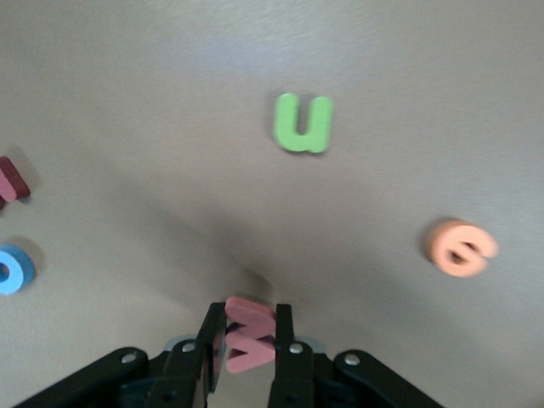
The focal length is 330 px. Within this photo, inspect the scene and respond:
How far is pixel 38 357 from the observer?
0.186 meters

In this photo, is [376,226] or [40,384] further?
[40,384]

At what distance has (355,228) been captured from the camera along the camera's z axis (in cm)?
16.0

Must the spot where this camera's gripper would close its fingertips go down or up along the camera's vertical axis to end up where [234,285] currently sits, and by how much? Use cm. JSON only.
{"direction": "up", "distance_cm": 1.9}

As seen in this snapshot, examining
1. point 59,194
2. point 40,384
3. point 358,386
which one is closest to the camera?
point 358,386

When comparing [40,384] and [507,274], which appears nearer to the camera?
[507,274]

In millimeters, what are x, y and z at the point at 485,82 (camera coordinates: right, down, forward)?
(92, -54, 142)

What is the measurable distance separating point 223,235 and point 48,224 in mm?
90

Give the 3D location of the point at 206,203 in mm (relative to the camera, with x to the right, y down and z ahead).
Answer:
(-33, -1, 160)

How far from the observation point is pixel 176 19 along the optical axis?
0.465 ft

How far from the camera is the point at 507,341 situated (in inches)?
6.71

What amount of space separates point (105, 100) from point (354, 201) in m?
0.125

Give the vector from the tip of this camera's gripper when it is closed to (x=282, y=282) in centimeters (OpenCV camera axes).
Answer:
(1.5, -2.0, 0.4)

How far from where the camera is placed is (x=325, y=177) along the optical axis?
0.508 feet

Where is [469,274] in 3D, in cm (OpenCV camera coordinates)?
(9.8, 3.5, 16.3)

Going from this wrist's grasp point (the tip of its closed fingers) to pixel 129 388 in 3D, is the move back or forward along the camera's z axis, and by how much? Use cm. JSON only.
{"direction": "back", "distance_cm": 6.1}

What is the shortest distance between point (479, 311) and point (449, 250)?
0.142ft

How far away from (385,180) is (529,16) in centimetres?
8.7

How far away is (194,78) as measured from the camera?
147 millimetres

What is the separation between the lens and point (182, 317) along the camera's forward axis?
0.175m

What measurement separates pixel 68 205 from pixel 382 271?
0.527 feet

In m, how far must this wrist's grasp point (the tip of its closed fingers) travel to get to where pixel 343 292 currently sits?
0.049

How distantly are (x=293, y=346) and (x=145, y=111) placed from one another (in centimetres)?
12.0

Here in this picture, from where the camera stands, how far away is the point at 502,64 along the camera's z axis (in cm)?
14.0

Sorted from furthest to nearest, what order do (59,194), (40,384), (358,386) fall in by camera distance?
(40,384) > (59,194) > (358,386)

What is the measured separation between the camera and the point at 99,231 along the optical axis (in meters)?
0.166

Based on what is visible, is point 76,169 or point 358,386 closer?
point 358,386
